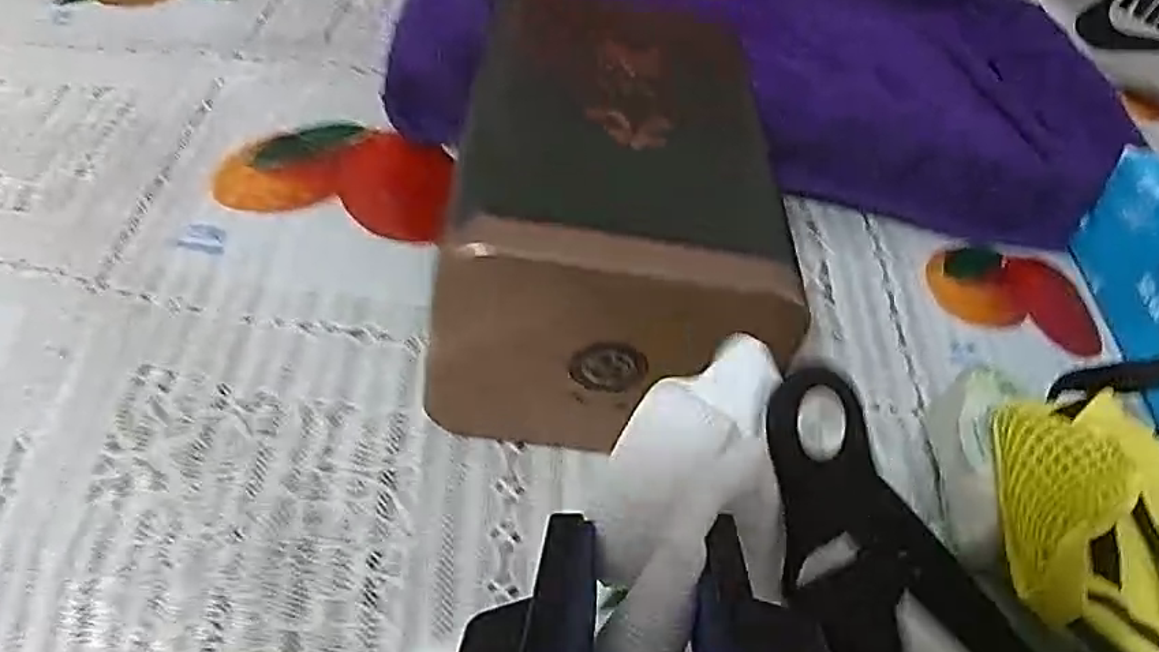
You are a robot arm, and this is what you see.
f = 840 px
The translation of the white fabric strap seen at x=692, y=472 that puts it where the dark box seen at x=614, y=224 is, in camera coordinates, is 0.013 m to the left, 0.043 m up and 0.050 m forward.
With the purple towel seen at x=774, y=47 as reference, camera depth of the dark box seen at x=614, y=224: closer.
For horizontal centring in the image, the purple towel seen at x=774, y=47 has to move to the left.
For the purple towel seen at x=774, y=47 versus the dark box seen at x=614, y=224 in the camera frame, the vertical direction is up.
